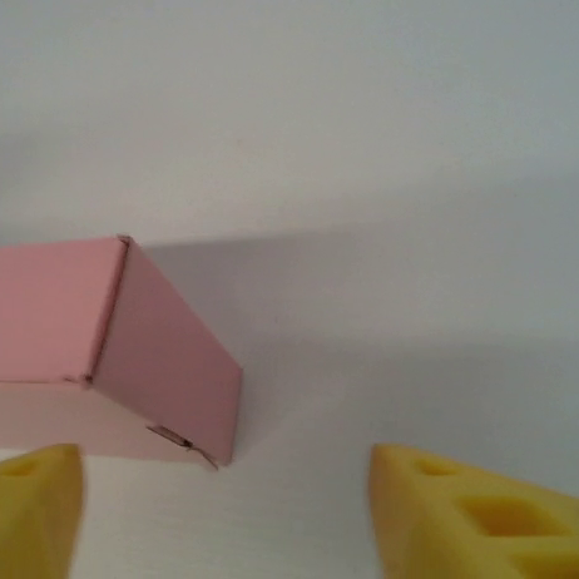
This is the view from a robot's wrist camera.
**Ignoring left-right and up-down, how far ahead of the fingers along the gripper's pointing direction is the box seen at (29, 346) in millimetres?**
29

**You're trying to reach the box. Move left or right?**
left

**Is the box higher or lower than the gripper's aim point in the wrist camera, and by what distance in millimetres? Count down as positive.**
-7

